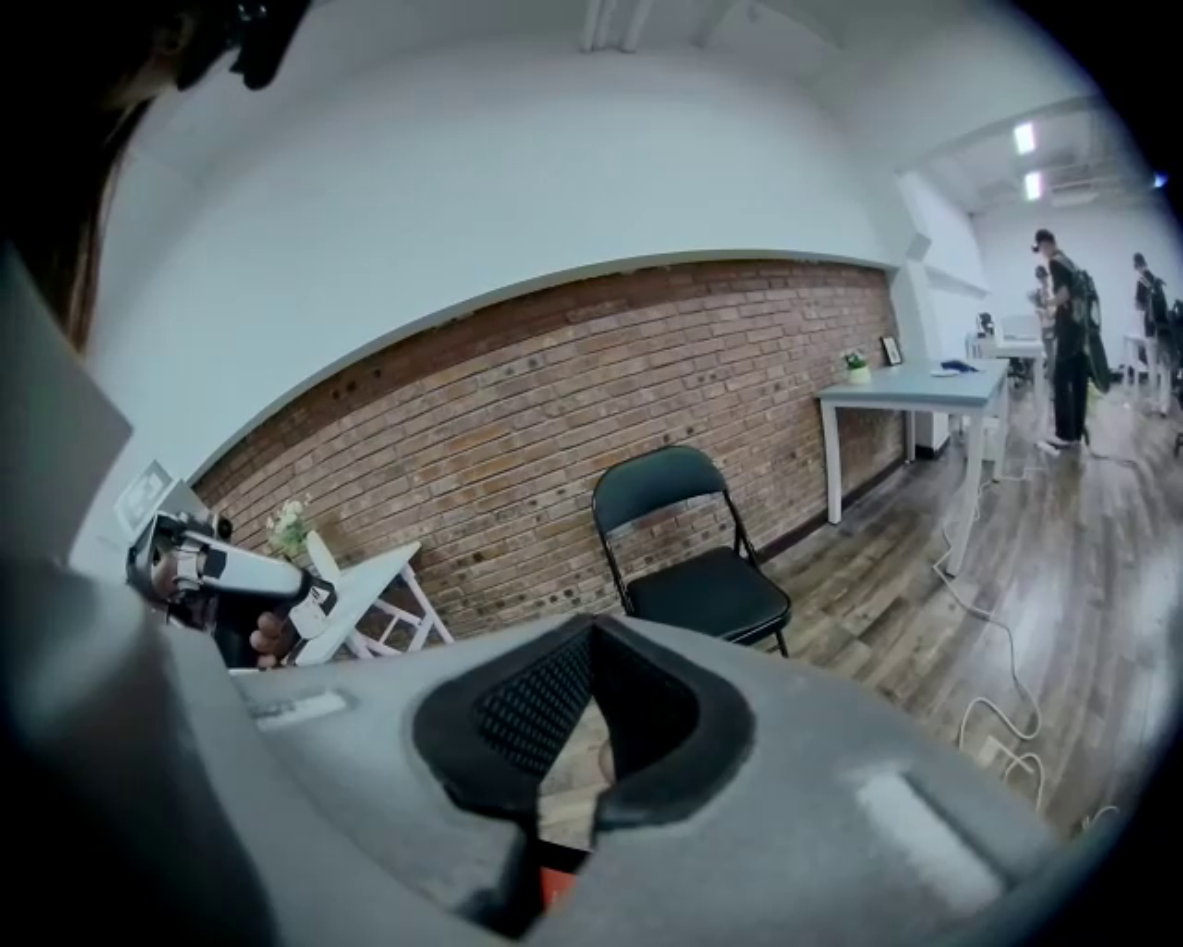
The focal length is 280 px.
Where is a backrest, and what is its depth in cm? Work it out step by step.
Position in the image: (642, 485)
Opposite edges: (594, 505), (712, 462)
Span in pixels = sqrt((712 - 594)**2 + (505 - 462)**2) = 126 px
Real span ~ 41.2 cm
Depth = focal length * real span / span in pixels = 280 * 41.2 / 126 = 91.6 cm
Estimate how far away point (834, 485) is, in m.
1.280
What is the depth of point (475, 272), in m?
0.700
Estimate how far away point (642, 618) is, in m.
0.739
